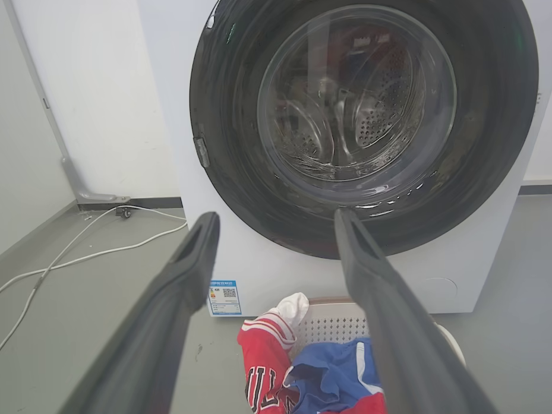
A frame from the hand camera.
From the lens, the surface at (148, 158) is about 115.9cm away.
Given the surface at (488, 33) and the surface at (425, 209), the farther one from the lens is the surface at (425, 209).
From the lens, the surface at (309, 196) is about 52.7cm away.
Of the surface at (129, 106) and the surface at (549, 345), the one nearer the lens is the surface at (549, 345).
